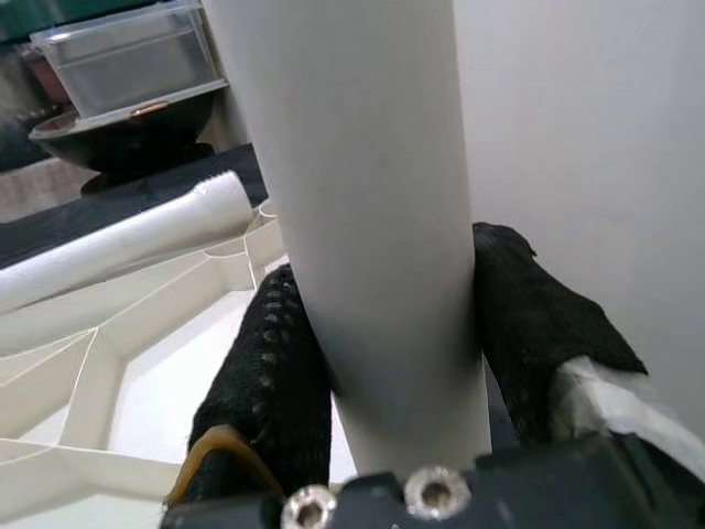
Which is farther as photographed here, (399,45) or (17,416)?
(17,416)

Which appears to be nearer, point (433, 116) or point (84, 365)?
point (433, 116)

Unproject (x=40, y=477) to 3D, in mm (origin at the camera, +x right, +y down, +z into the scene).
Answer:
(-128, 89, 183)

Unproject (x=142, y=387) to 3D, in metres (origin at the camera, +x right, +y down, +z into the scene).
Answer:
(-0.116, 0.070, 0.245)

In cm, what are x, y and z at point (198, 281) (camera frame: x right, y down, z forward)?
(-10.3, 1.4, 29.9)

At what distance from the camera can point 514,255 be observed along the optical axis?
77 mm

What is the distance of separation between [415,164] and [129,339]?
255 millimetres

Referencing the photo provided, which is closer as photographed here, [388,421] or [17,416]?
[388,421]

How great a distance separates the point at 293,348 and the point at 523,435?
0.120 feet

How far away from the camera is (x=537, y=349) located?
0.197ft

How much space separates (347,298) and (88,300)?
0.285 m

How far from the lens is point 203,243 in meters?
0.348

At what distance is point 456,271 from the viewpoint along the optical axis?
2.85 inches

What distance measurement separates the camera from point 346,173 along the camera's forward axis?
60 millimetres

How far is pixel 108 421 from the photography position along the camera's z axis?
225mm

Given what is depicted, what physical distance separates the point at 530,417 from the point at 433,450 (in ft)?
0.103

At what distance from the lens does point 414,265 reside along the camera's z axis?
67 millimetres

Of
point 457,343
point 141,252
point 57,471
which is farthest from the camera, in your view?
point 141,252

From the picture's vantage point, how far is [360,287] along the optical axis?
0.067 m

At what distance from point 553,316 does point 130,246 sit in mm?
325

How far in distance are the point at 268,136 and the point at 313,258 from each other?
0.019 metres

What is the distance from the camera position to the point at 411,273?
0.221 ft

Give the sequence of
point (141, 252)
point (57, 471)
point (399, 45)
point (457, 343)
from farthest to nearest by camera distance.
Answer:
1. point (141, 252)
2. point (57, 471)
3. point (457, 343)
4. point (399, 45)
